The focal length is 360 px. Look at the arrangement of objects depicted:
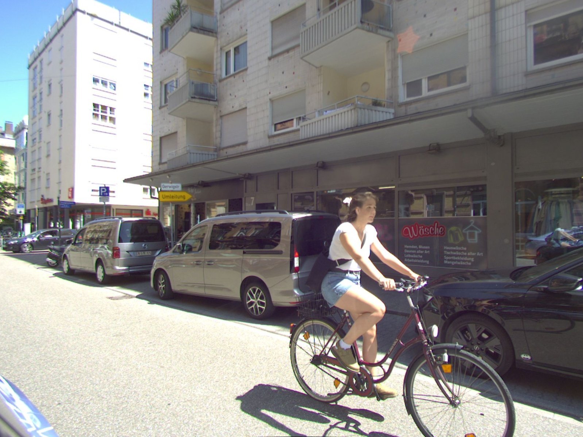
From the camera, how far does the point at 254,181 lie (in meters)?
14.0

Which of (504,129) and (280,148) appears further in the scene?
(280,148)

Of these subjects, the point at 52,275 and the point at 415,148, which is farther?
the point at 52,275

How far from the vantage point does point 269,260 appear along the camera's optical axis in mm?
5869

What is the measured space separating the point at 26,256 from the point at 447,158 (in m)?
22.4

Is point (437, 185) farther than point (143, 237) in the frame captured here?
No

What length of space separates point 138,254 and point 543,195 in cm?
989

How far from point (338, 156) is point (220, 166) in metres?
4.45

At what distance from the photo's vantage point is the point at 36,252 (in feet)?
73.9

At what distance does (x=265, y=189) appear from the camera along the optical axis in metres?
13.6

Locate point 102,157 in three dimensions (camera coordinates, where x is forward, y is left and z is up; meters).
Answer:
(29.50, 15.01, 4.72)

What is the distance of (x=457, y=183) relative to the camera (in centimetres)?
874

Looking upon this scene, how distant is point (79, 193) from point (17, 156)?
36330 millimetres

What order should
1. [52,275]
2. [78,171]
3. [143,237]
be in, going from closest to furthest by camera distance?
[143,237] → [52,275] → [78,171]

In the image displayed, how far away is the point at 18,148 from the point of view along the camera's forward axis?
5531 cm

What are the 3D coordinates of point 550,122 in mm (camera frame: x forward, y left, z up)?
(7311, -5355, 1932)

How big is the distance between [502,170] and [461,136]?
3.95 ft

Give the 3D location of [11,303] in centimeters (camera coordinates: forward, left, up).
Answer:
(764, 572, -168)

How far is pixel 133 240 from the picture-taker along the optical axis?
9920 mm

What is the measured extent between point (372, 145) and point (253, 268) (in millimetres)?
5098

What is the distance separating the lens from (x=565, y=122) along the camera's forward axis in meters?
7.21

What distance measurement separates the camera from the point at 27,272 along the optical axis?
13.8 meters

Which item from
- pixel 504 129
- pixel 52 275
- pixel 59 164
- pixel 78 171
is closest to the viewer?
pixel 504 129
